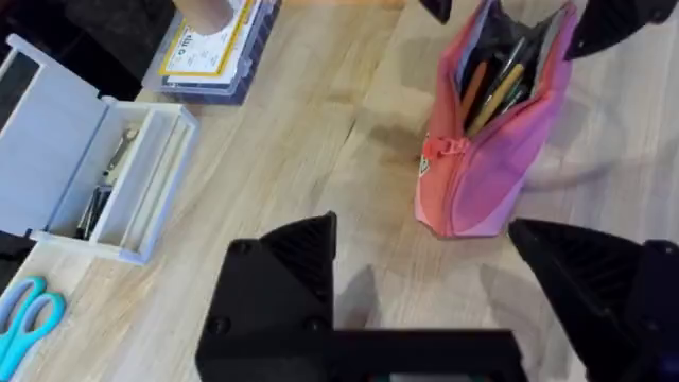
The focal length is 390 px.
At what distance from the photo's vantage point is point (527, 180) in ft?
1.20

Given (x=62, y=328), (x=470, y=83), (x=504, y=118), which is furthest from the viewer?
(x=62, y=328)

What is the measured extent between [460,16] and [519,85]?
14.8 cm

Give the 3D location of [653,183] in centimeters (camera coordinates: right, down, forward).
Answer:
(27.9, -1.1, 34.0)

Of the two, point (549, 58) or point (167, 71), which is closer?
point (549, 58)

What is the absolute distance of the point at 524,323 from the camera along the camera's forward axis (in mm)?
320

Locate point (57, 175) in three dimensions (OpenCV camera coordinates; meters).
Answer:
(-0.310, -0.022, 0.429)

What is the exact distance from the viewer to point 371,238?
37.7 centimetres

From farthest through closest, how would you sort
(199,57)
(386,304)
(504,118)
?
(199,57) → (386,304) → (504,118)

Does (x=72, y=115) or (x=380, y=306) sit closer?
(x=380, y=306)

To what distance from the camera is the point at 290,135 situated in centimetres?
44.9

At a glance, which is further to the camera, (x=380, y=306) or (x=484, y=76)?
(x=484, y=76)

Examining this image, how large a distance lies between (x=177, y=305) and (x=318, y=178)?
0.641 feet

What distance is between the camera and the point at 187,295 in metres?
0.40

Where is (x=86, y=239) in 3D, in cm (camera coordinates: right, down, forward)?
(-28.5, 5.0, 44.0)

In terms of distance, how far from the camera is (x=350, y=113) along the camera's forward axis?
44.3 centimetres

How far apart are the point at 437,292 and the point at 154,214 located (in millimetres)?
317

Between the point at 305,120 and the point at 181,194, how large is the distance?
0.551 ft

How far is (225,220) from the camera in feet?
1.39

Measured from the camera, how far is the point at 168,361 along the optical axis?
1.230 ft

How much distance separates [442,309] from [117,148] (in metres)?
0.43

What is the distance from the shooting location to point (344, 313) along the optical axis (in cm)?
35.5

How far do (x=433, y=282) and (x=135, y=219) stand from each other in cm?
32.7
